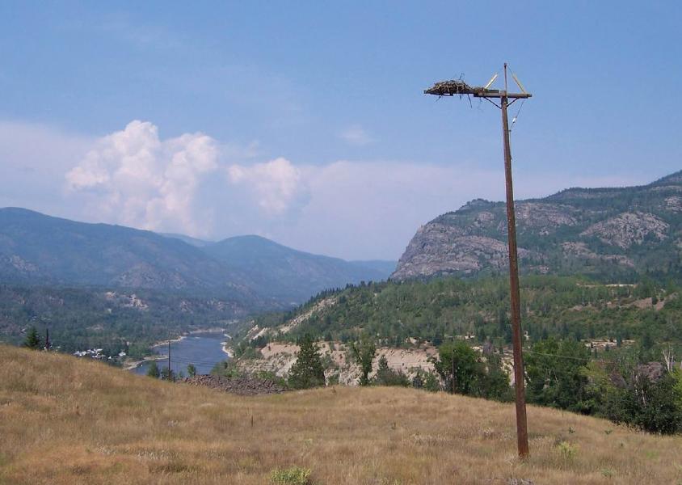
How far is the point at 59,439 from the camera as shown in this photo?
18625 mm

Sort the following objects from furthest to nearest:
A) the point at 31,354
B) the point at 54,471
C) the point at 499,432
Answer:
the point at 31,354 → the point at 499,432 → the point at 54,471

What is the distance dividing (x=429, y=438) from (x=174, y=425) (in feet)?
38.1

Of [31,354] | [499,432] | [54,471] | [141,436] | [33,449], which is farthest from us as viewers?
[31,354]

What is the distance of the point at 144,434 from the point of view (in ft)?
70.6

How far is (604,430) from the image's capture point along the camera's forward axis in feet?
105

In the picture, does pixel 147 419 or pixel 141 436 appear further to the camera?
pixel 147 419

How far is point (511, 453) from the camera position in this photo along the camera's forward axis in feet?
62.6

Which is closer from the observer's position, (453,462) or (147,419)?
(453,462)

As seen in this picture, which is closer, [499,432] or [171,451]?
[171,451]

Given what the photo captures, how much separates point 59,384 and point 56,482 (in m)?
21.4

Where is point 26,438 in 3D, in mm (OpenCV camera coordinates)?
(-10682, 6651, 18578)

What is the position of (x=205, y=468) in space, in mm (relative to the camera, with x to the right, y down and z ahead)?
(-3649, 6089, 14758)

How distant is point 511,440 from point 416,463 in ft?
27.9

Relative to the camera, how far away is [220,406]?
109 ft

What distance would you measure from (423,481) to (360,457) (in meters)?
3.63

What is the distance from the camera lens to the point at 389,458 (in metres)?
16.8

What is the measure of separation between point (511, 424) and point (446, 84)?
19417 mm

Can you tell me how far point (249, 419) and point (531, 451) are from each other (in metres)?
15.6

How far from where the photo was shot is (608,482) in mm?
14680

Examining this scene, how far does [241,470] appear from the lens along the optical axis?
15086 millimetres

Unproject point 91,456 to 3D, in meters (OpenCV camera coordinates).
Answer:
(-6.89, 5.91, 15.12)

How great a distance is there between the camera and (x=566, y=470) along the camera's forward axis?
653 inches
